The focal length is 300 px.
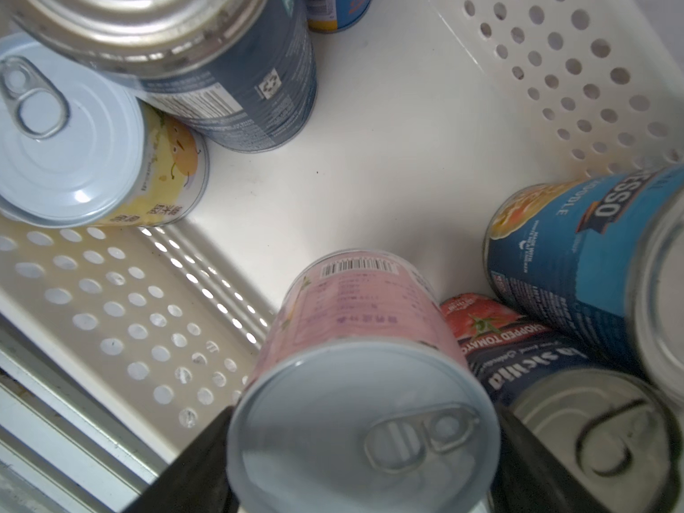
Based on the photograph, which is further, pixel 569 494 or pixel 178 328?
pixel 178 328

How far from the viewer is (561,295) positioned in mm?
122

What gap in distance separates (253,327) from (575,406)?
0.577ft

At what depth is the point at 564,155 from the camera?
0.179m

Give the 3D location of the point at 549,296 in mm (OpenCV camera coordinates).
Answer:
(96, 17, 132)

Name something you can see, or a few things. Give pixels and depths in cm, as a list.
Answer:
- pink-labelled can (352, 303): 8.7 cm

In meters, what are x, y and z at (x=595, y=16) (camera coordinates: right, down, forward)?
(0.106, -0.093, 0.115)

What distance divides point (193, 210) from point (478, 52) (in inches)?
7.93

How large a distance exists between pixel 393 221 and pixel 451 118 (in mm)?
72

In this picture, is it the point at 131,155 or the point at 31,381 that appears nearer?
the point at 131,155

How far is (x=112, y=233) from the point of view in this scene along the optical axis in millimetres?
190

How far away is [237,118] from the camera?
0.132 meters

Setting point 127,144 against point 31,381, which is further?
point 31,381

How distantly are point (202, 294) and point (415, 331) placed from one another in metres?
0.168

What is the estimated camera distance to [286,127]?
17.2 centimetres

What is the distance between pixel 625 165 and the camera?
5.84 inches

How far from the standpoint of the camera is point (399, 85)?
0.611 feet

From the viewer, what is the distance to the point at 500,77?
178 mm
